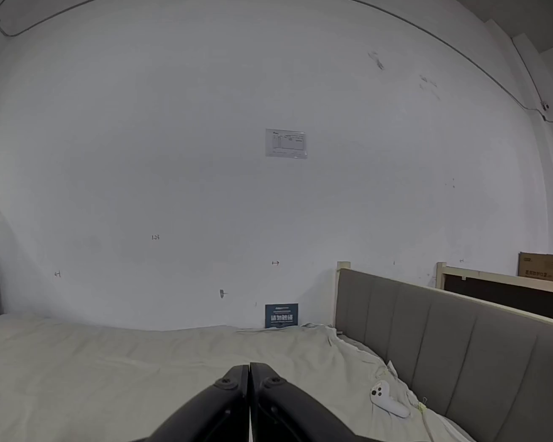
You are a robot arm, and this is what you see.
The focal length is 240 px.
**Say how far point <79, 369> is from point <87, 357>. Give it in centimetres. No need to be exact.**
It comes to 10cm.

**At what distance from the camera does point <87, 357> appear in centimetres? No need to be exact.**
58cm from the camera.

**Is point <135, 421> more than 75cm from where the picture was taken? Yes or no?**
no

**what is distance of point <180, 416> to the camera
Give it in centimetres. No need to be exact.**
I'd estimate 5cm.

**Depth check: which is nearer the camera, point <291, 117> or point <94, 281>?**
Should be point <94, 281>.

